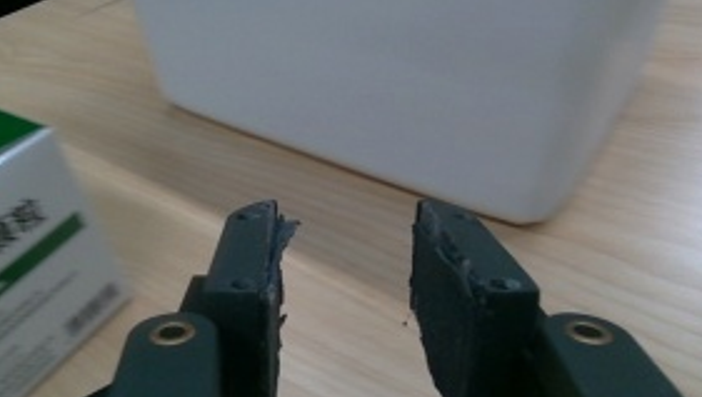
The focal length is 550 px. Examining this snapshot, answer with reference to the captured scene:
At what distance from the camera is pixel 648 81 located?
29.4cm

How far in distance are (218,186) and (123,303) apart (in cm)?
7.3

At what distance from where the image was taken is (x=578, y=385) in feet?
0.203

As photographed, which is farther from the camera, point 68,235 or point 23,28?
point 23,28

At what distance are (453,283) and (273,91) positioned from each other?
0.563 ft

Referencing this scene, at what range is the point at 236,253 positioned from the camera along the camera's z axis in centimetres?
8.3

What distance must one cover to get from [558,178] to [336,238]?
0.271 ft

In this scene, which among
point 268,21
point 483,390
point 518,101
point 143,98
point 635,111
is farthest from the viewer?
point 143,98

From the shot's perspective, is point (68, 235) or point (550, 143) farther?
point (550, 143)

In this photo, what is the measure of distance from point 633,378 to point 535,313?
0.046ft

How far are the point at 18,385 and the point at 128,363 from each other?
0.427ft

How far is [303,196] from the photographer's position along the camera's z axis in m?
0.235

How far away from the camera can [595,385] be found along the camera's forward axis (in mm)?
62

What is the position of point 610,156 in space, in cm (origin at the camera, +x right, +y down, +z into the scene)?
(11.2, -1.8, 24.7)

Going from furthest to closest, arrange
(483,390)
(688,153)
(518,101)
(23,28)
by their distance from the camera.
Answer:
(23,28)
(688,153)
(518,101)
(483,390)

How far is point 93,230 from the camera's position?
16.7 cm

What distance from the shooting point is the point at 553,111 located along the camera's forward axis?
0.564ft

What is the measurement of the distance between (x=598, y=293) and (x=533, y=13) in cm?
9.4

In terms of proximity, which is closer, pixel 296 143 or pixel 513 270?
pixel 513 270

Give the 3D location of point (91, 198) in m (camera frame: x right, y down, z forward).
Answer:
(-0.120, 0.000, 0.241)

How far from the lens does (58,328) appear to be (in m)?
0.166

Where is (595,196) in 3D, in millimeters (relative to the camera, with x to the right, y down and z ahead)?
(97, -1, 226)

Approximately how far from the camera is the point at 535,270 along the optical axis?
0.644 ft
